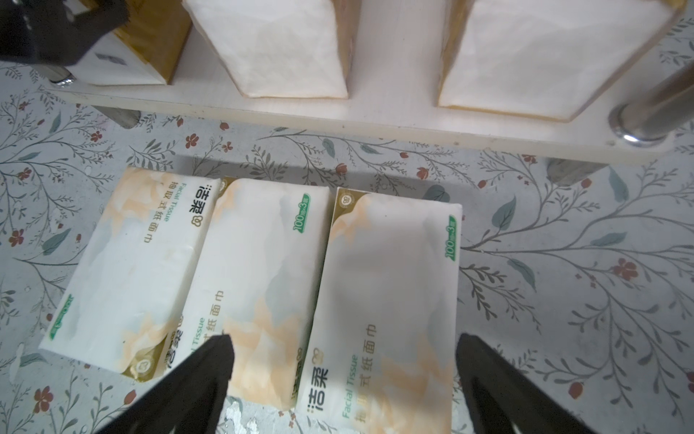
Q: What distance along the pointing axis separates the jaws from the white tissue pack near [387, 269], in cm? Answer in JSON.
A: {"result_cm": 5.9}
Q: Sideways move to line up with the white tissue pack near [387, 269], please. Answer in cm. Answer in JSON. Positive means left.
A: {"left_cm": -2.6}
